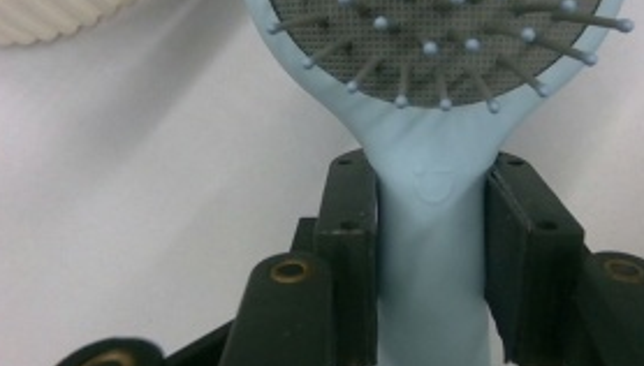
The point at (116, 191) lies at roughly 0.179 m from the camera.
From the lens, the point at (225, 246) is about 0.169 m away.
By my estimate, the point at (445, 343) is 0.090 m from the camera.
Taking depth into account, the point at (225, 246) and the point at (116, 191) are 0.043 m apart.
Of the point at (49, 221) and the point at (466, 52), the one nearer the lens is the point at (466, 52).
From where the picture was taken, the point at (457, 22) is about 0.077 m away.
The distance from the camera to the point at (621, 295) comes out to 0.061 m.
